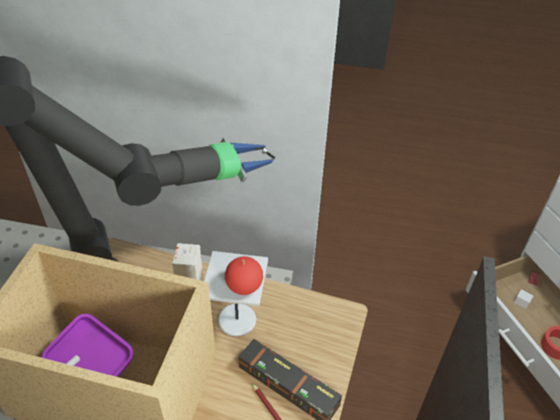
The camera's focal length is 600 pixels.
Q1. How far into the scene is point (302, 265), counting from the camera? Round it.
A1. 173 cm

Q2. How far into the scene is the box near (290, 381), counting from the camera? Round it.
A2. 101 cm

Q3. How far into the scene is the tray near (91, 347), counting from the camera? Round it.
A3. 100 cm

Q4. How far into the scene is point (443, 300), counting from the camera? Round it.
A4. 229 cm

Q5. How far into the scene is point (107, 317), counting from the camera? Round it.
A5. 106 cm

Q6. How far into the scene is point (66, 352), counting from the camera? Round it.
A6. 98 cm

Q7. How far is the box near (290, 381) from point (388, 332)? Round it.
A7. 124 cm

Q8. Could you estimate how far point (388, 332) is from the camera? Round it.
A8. 218 cm

